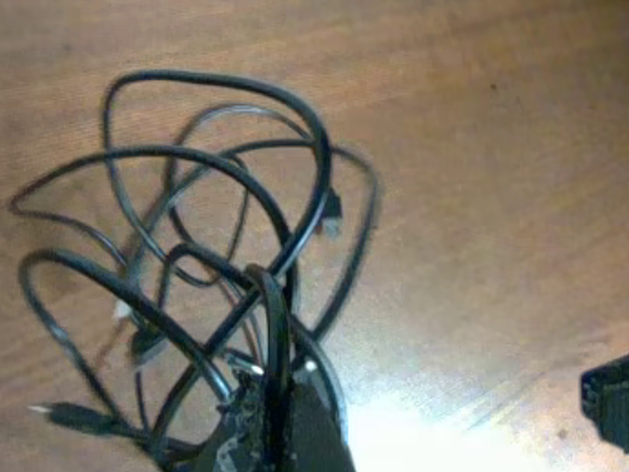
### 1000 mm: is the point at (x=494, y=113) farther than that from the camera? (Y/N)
N.

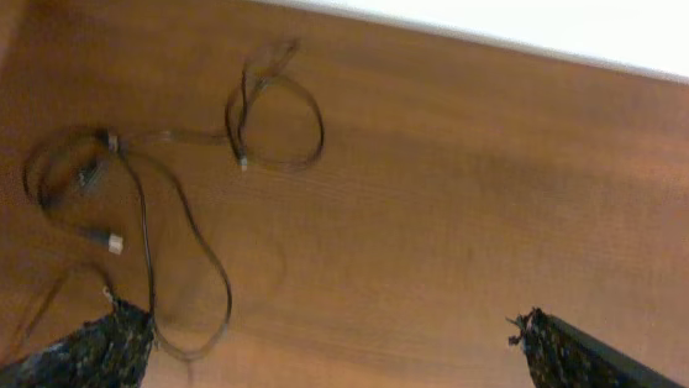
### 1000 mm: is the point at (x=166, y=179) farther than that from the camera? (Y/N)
N.

